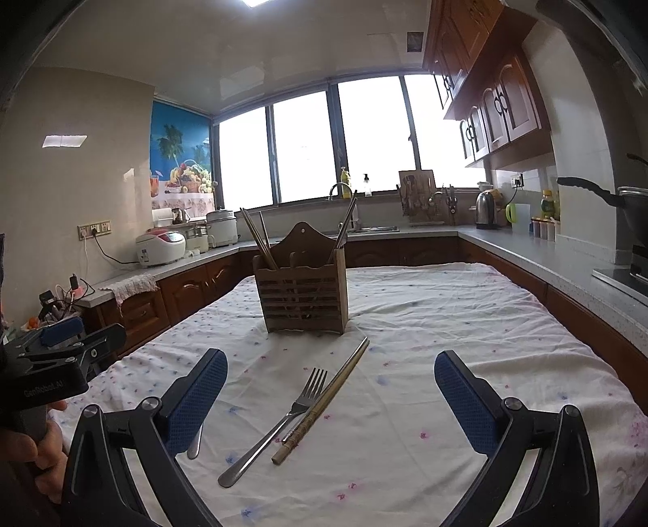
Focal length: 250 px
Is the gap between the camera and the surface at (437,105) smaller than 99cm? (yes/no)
No
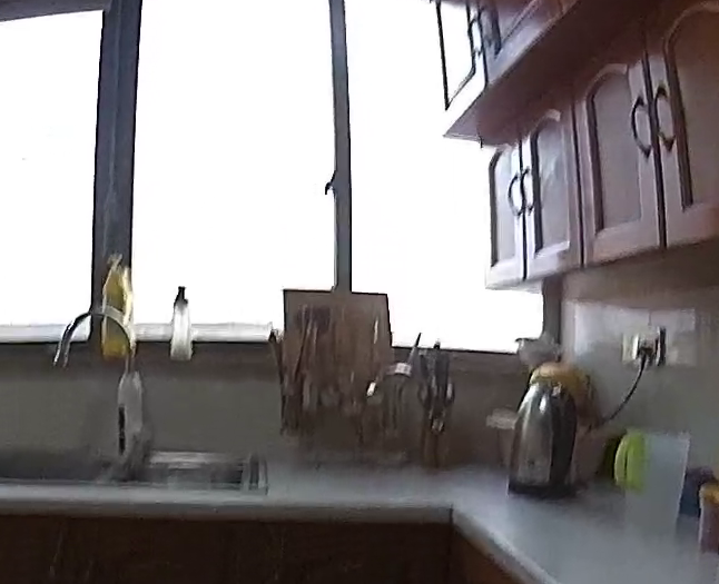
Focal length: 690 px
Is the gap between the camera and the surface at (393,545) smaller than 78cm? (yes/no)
No
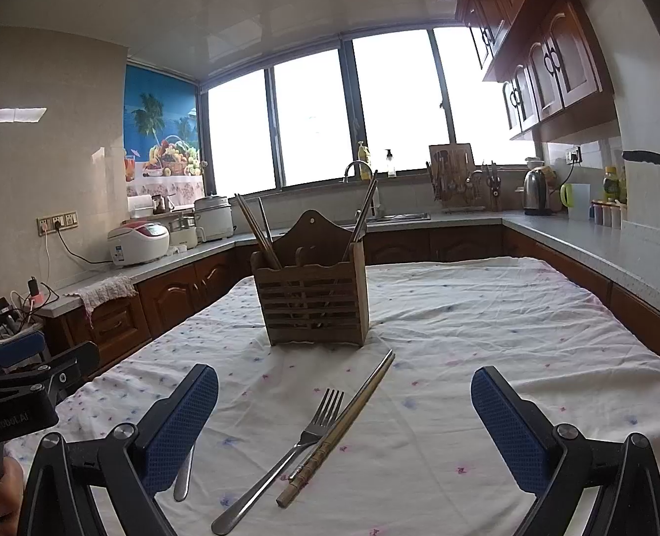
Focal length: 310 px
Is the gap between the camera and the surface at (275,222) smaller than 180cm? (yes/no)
No
